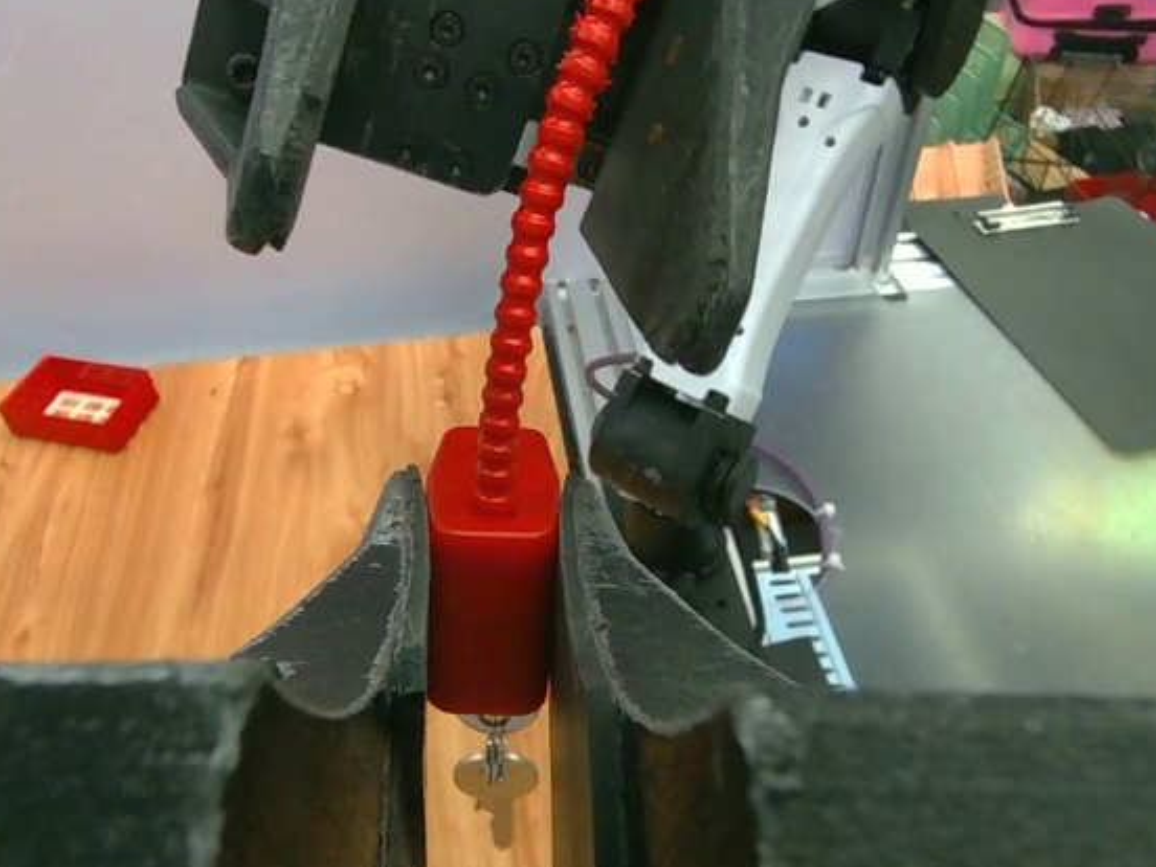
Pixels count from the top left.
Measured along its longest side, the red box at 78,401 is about 11.0 cm.
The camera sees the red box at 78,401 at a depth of 71.2 cm.
